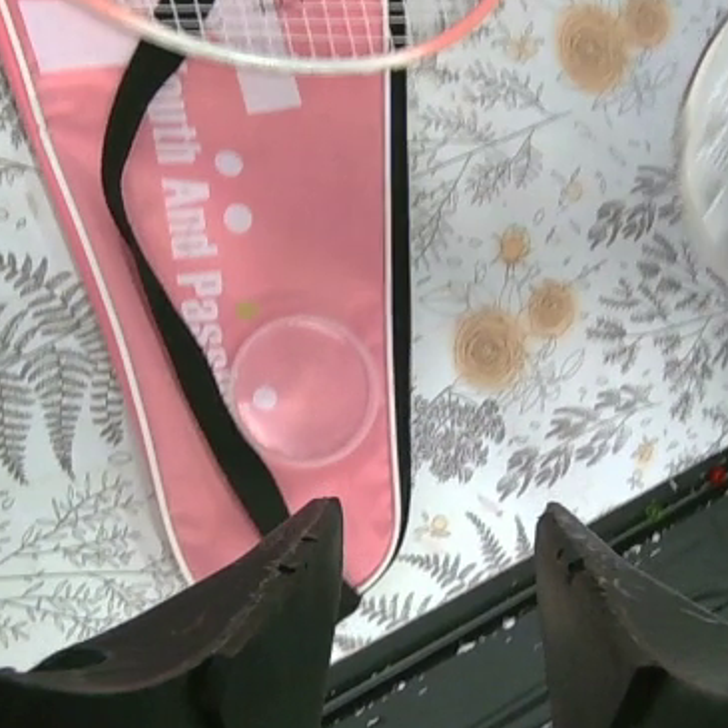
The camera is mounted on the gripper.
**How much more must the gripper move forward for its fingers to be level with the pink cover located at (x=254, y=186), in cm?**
About 20.8 cm

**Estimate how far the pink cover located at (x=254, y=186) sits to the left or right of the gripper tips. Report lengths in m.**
0.081 m to the left

